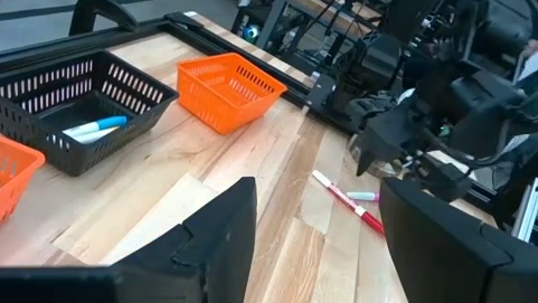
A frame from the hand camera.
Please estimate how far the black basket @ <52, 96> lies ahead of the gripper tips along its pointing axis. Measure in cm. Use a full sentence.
Counting only the direction the gripper points, the black basket @ <52, 96> is ahead of the jaw tips by 27.2 cm.

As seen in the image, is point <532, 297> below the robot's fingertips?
Yes.

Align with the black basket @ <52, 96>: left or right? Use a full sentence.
The side of the gripper that the black basket @ <52, 96> is on is the left.

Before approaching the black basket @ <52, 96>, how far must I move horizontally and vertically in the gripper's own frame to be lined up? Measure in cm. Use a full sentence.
In the end effector's frame, pointing the fingers straight at the black basket @ <52, 96> calls for a shift of 26.1 cm left and 3.8 cm down.

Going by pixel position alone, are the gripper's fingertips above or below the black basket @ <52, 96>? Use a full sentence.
The gripper's fingertips appear below the black basket @ <52, 96> in the 2D image.

